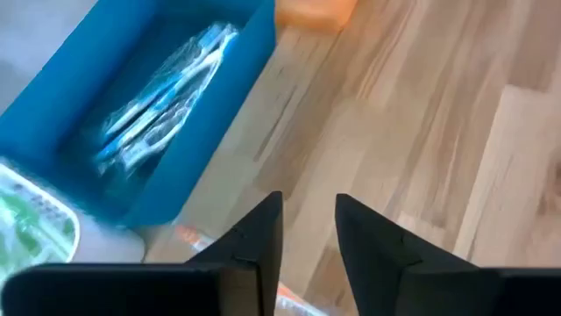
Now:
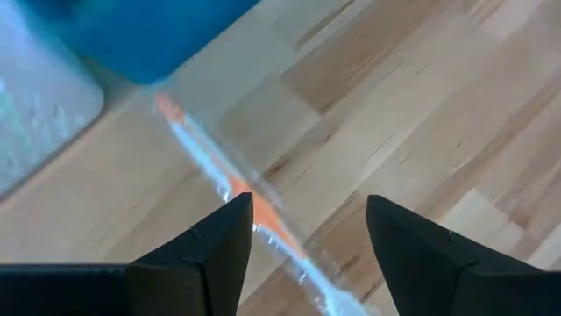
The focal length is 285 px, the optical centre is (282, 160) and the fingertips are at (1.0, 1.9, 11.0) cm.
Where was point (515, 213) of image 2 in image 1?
[434, 220]
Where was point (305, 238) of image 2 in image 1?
[304, 291]
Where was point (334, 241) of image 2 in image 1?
[323, 285]
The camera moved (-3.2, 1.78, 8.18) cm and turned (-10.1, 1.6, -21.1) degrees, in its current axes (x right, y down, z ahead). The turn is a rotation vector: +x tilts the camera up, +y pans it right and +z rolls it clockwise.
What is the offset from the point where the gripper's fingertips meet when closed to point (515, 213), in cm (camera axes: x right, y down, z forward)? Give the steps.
Same point in image 1: (434, 220)
Lens distortion: small
With the camera's turn undone = (434, 220) rotated by (10.1, -1.6, 21.1) degrees = (398, 216)
Disparity in x = 398 - 515 = -117 px
Pixels from centre = 398 - 282 = 116 px
Depth = (focal length × move right - pixels from centre × move ahead) / disparity = (285 × (-3.2) - 116 × 8.18) / (-117) = (-912 - 948.88) / (-117) = -1860.88 / (-117) = 15.9 cm
Right of the camera ≈ 13.2 cm
Down from the camera ≈ 3.0 cm
Offset = (right, down, depth) - fingertips = (13.2, 3.0, 15.9) - (1.0, 1.9, 11.0) = (12.2, 1.1, 4.9) cm
Would closing now pinch that exact spot? no
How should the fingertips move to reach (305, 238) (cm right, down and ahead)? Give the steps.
Same point in image 1: (304, 291)
Lens distortion: small
With the camera's turn undone = (304, 291) rotated by (10.1, -1.6, 21.1) degrees = (258, 233)
Disparity in x = 258 - 305 = -47 px
Pixels from centre = 258 - 282 = -24 px
Depth = (focal length × move right - pixels from centre × move ahead) / disparity = (285 × (-3.2) - (-24) × 8.18) / (-47) = (-912 - (-196.32)) / (-47) = -715.68 / (-47) = 15.2 cm
Right of the camera = (x - centre x) × depth / focal length = (305 - 282) × 15.2 / 285 = 1.2 cm
Down from the camera = (y - centre y) × depth / focal length = (238 - 160) × 15.2 / 285 = 4.2 cm
Offset = (right, down, depth) - fingertips = (1.2, 4.2, 15.2) - (1.0, 1.9, 11.0) = (0.2, 2.3, 4.2) cm
Would closing now pinch that exact spot? no
